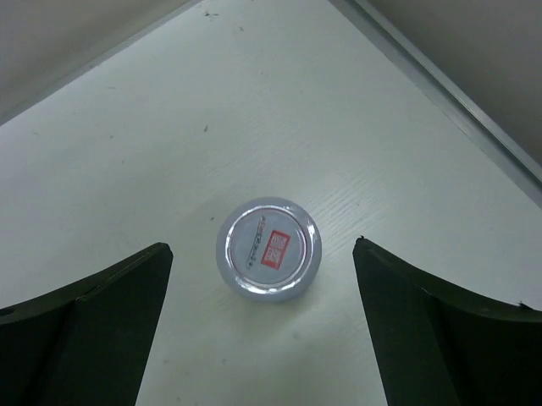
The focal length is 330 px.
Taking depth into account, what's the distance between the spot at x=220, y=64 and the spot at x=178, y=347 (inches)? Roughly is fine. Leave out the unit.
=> 11
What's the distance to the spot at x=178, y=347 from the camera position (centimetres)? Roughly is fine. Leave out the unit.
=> 27
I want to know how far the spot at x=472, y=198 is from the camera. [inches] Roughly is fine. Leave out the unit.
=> 11
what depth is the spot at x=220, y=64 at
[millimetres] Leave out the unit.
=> 343
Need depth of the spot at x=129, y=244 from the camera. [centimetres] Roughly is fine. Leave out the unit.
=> 30
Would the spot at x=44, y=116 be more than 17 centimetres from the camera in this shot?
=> yes
